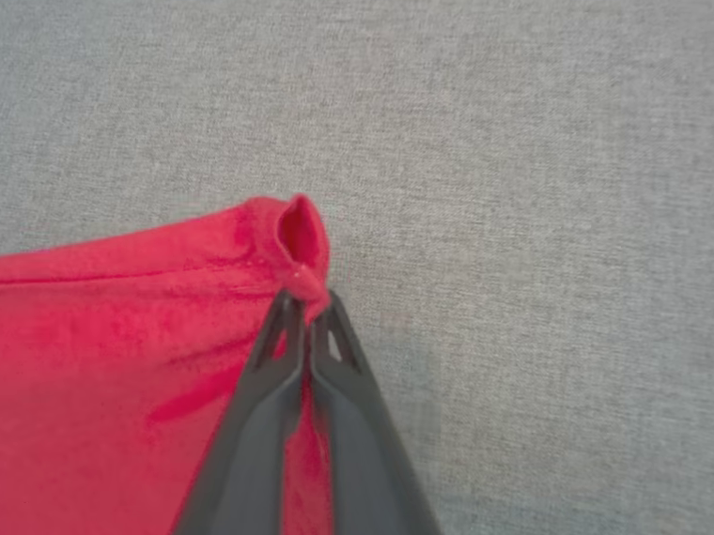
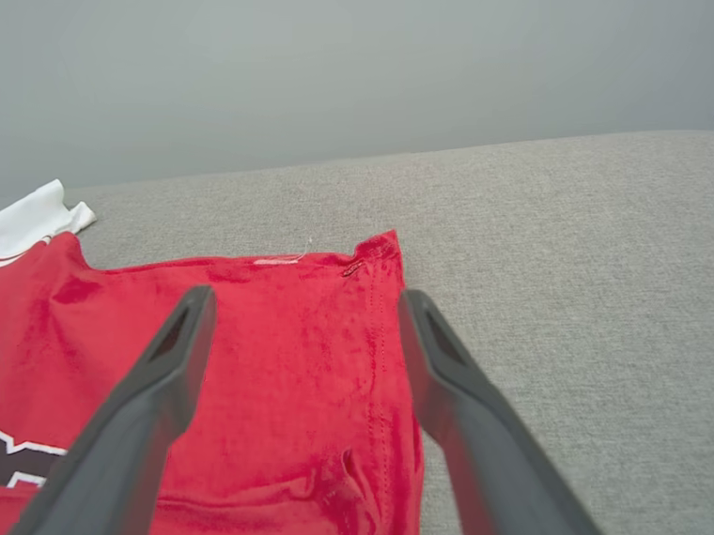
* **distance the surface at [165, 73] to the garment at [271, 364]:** 48 cm.
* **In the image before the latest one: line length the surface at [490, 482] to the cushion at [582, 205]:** 10 cm.
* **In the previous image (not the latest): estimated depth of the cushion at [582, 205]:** 18 cm.
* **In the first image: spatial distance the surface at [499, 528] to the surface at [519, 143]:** 14 cm.
